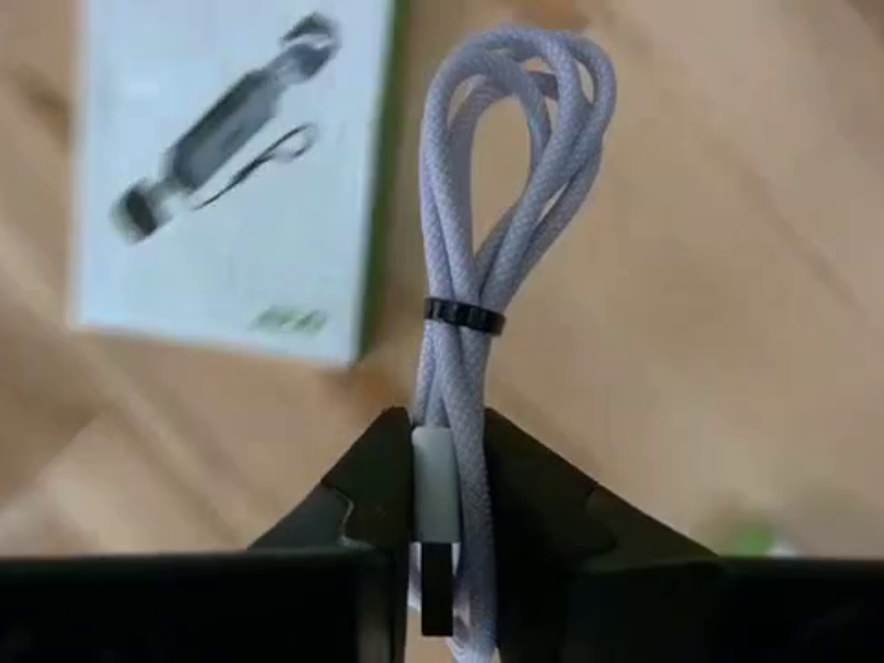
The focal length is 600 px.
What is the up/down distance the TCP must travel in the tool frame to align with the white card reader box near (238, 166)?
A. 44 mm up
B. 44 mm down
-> A
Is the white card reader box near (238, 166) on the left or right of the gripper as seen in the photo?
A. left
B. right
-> A
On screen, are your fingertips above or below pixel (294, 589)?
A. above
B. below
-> A
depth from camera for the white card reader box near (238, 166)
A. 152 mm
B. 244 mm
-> A
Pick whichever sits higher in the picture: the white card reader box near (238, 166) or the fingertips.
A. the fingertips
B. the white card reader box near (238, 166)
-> B
